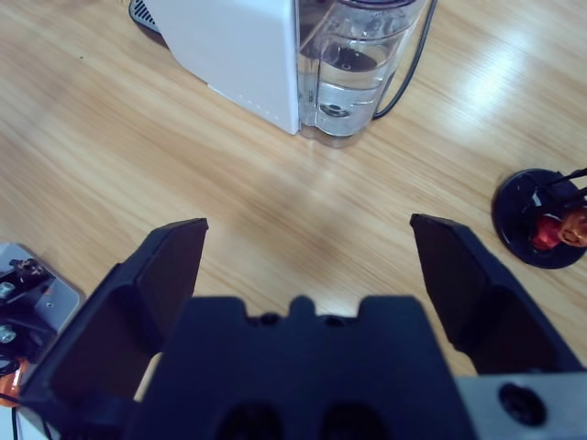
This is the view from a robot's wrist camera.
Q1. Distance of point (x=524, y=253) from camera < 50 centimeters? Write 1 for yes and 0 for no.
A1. 1

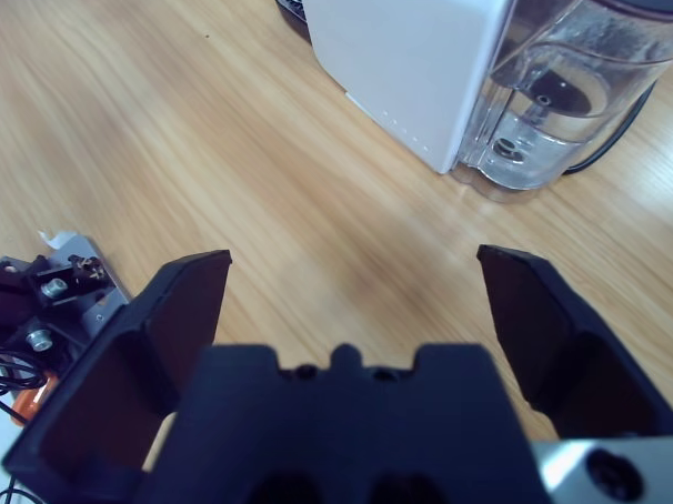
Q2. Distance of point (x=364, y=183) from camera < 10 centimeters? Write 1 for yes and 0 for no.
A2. 0

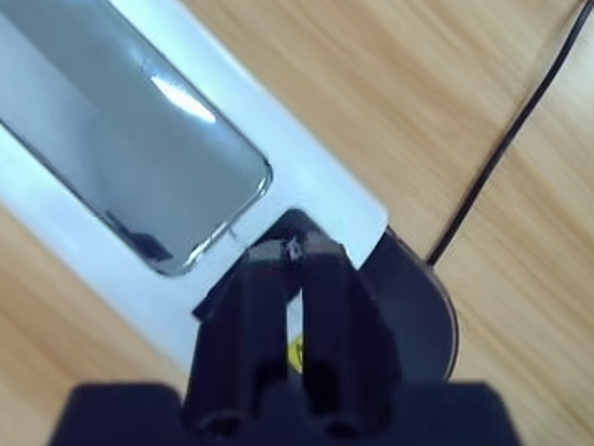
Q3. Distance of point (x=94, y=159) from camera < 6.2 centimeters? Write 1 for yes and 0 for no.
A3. 0

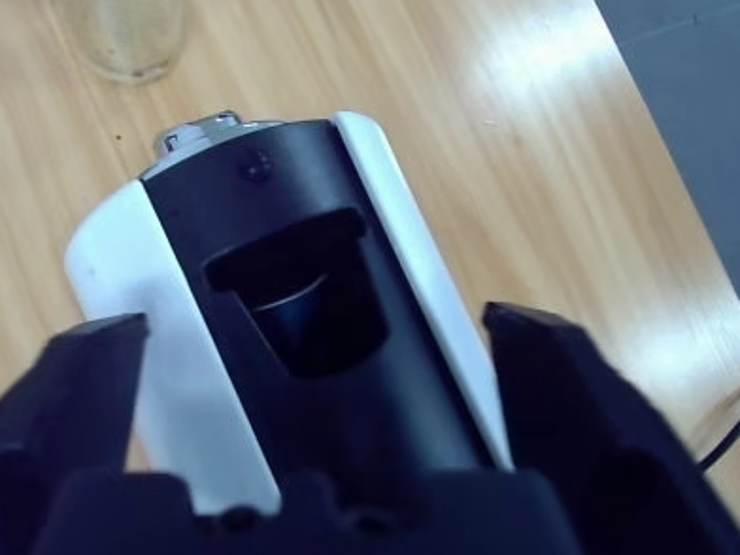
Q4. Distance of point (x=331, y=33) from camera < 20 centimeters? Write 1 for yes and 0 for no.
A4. 0

